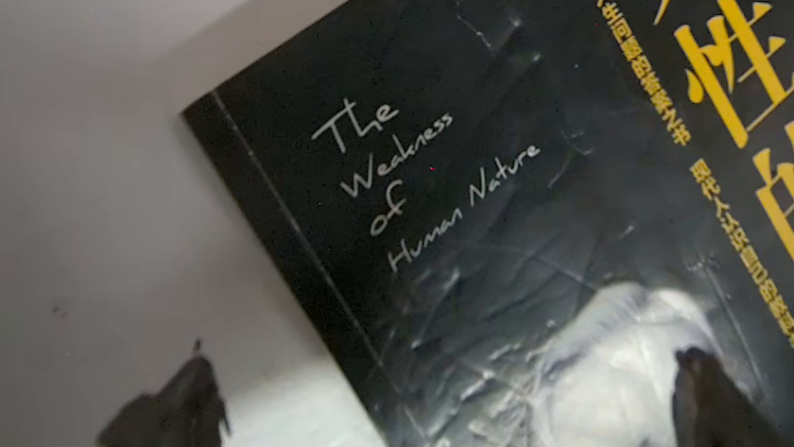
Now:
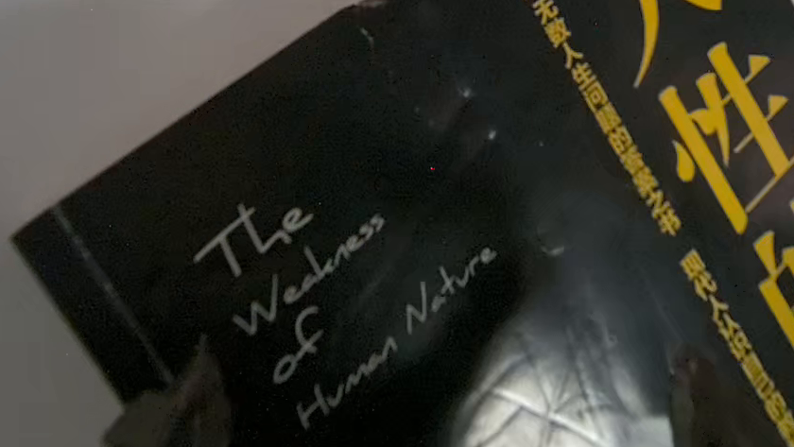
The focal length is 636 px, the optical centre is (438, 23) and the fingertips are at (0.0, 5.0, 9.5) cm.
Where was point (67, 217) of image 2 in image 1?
[221, 99]
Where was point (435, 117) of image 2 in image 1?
[491, 40]
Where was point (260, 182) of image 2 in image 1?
[359, 83]
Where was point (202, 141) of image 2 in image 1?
[316, 48]
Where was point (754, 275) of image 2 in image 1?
[753, 183]
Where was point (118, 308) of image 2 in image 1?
[258, 169]
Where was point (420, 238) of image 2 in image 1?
[480, 134]
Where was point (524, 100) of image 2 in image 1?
[562, 31]
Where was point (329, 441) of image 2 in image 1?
[412, 283]
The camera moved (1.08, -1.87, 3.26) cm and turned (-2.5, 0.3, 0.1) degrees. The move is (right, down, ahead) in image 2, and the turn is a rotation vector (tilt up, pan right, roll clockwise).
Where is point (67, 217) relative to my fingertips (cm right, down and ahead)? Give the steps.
Same point in image 1: (221, 99)
Lens distortion: small
Without the rotation = (221, 99) rotated by (2.5, -0.3, -0.1) degrees = (218, 71)
Shift in x = 218 - 67 = 151 px
Pixels from centre = 218 - 438 = -220 px
Depth = (focal length × move right - pixels from centre × move ahead) / shift = (636 × 1.08 - (-220) × 3.26) / 151 = (686.88 - (-717.2)) / 151 = 1404.08 / 151 = 9.3 cm
Right of the camera = (x - centre x) × depth / focal length = (67 - 438) × 9.3 / 636 = -5.4 cm
Down from the camera = (y - centre y) × depth / focal length = (217 - 23) × 9.3 / 636 = 2.8 cm
Offset = (right, down, depth) - fingertips = (-5.4, 2.8, 9.3) - (0.0, 5.0, 9.5) = (-5.4, -2.2, -0.2) cm
If I closed now, would that point be between the fingertips? no
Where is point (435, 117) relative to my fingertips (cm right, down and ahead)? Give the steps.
Same point in image 1: (491, 40)
Lens distortion: small
Without the rotation = (491, 40) rotated by (2.5, -0.3, -0.1) degrees = (488, 12)
Shift in y = 12 - 117 = -105 px
Pixels from centre = 12 - 23 = -11 px
Depth = (focal length × move down - pixels from centre × move ahead) / shift = (636 × (-1.87) - (-11) × 3.26) / (-105) = (-1189.32 - (-35.86)) / (-105) = -1153.46 / (-105) = 11.0 cm
Right of the camera = (x - centre x) × depth / focal length = (435 - 438) × 11.0 / 636 = -0.1 cm
Down from the camera = (y - centre y) × depth / focal length = (117 - 23) × 11.0 / 636 = 1.6 cm
Offset = (right, down, depth) - fingertips = (-0.1, 1.6, 11.0) - (0.0, 5.0, 9.5) = (-0.1, -3.4, 1.5) cm
If I closed now, would that point be between the fingertips? no
